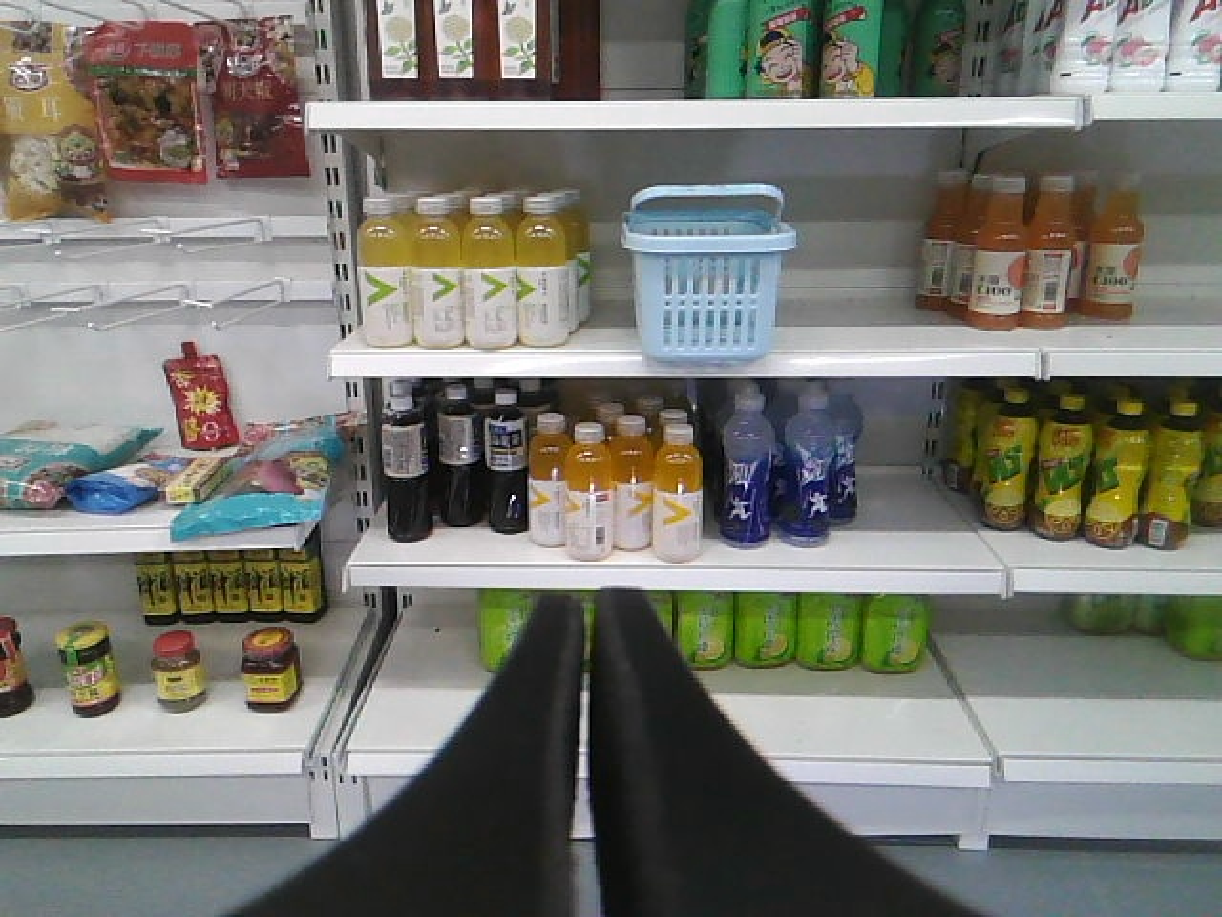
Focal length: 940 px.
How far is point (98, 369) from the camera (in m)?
1.54
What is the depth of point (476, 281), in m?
1.15
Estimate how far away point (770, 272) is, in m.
1.07
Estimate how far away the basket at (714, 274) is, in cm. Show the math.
True size ≈ 16.7 cm
Opposite edges: (633, 277), (780, 273)
Size in the image = sqrt((780 - 633)^2 + (277 - 273)^2) = 147 px
Distance from the camera = focal length * true size / size in the image = 940 * 16.7 / 147 = 106.8 cm
